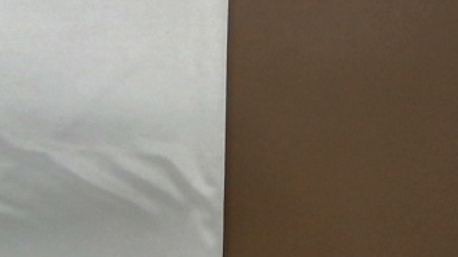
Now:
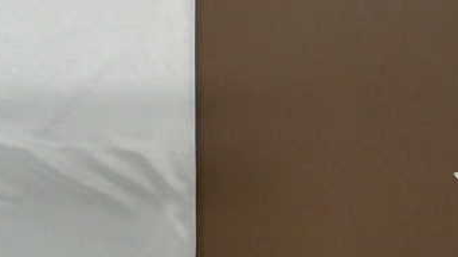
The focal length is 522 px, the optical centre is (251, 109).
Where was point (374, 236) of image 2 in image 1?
[405, 242]
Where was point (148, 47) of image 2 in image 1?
[178, 46]
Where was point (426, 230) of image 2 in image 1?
[457, 236]
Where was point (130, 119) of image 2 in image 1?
[157, 121]
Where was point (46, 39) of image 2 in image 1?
[69, 36]
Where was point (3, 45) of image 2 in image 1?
[23, 41]
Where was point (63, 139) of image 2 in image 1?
[85, 142]
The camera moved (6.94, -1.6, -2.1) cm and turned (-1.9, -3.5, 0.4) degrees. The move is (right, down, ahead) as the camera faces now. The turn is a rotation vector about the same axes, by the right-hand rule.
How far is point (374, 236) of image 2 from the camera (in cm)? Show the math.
In image 1: (405, 242)
Lens distortion: small
With the camera's turn undone = (405, 242) rotated by (1.9, 3.5, -0.4) degrees = (440, 225)
Disparity in x = 440 - 374 = 66 px
Pixels from centre = 440 - 251 = 189 px
Depth = (focal length * move right - pixels from centre * move ahead) / disparity = (522 * 6.94 - 189 * (-2.1)) / 66 = (3622.68 - (-396.9)) / 66 = 4019.58 / 66 = 60.9 cm
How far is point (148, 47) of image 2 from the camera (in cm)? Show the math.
In image 1: (178, 46)
Lens distortion: small
With the camera's turn undone = (178, 46) rotated by (1.9, 3.5, -0.4) degrees = (210, 29)
Disparity in x = 210 - 148 = 62 px
Pixels from centre = 210 - 251 = -41 px
Depth = (focal length * move right - pixels from centre * move ahead) / disparity = (522 * 6.94 - (-41) * (-2.1)) / 62 = (3622.68 - 86.1) / 62 = 3536.58 / 62 = 57.0 cm
